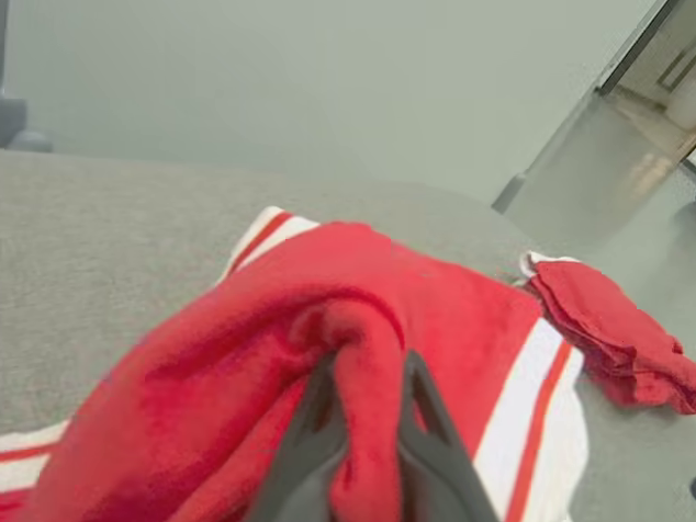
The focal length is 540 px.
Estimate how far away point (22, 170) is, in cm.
26.3
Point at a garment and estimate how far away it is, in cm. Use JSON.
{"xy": [641, 367], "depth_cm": 38.7}
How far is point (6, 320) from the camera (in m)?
0.21
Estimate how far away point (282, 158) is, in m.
0.76
